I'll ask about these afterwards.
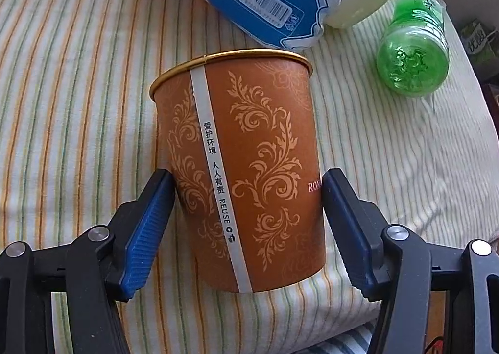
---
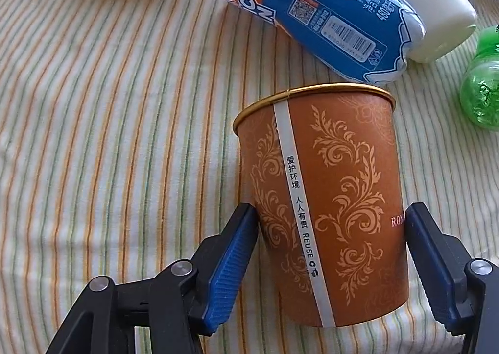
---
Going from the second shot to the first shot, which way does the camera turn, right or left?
right

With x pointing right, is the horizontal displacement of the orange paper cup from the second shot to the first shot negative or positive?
negative

